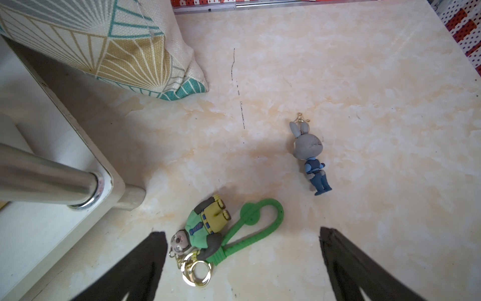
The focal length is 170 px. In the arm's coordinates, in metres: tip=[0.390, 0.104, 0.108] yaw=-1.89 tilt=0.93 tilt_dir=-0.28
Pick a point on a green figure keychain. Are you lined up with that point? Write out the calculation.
Green figure keychain: pixel (188, 261)
Where the gripper would land if lowered straight down: (247, 241)
Error right in the image ≈ -0.062 m
Error up in the image ≈ -0.017 m
Image right, in the arm's axes = (cos(yaw), sin(yaw)) = (cos(-1.89), sin(-1.89)) = (-0.314, -0.949)
Image up, in the arm's axes = (-sin(yaw), cos(yaw)) = (0.949, -0.314)
Move = error right × image right + error up × image up = -0.062 × (-0.314, -0.949) + (-0.017) × (0.949, -0.314) = (0.003, 0.064) m
Goal = tip + move = (0.390, 0.104) + (0.003, 0.064) = (0.393, 0.168) m
Length of the move = √(0.003² + 0.064²) = 0.064 m
Lined up (within 0.02 m)? 0.064 ≥ 0.02, so no
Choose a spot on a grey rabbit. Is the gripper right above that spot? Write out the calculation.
Grey rabbit: pixel (308, 144)
Where the gripper would land if lowered straight down: (247, 241)
Error right in the image ≈ 0.070 m
Error up in the image ≈ 0.092 m
Image right, in the arm's axes = (cos(yaw), sin(yaw)) = (cos(-1.89), sin(-1.89)) = (-0.314, -0.949)
Image up, in the arm's axes = (-sin(yaw), cos(yaw)) = (0.949, -0.314)
Move = error right × image right + error up × image up = 0.070 × (-0.314, -0.949) + 0.092 × (0.949, -0.314) = (0.065, -0.095) m
Goal = tip + move = (0.390, 0.104) + (0.065, -0.095) = (0.455, 0.009) m
Length of the move = √(0.065² + (-0.095)²) = 0.115 m
Lined up (within 0.02 m)? 0.115 ≥ 0.02, so no
